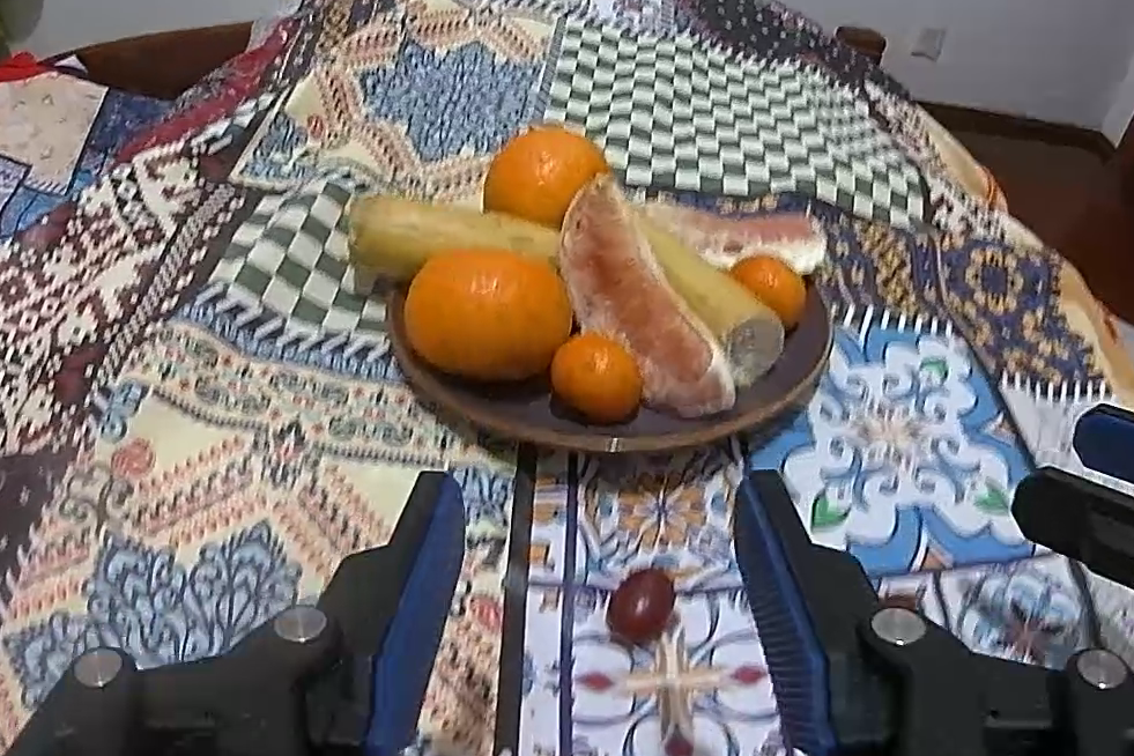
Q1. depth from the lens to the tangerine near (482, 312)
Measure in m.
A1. That's 0.245 meters.

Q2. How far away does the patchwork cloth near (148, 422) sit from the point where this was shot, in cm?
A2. The patchwork cloth near (148, 422) sits about 21.9 centimeters away.

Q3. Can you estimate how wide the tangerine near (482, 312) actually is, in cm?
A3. Around 6.1 centimeters across.

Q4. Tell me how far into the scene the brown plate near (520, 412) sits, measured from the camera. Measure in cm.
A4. That's 25.4 centimeters.

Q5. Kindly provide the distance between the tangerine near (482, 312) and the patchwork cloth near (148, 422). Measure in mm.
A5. My estimate is 133 millimeters.

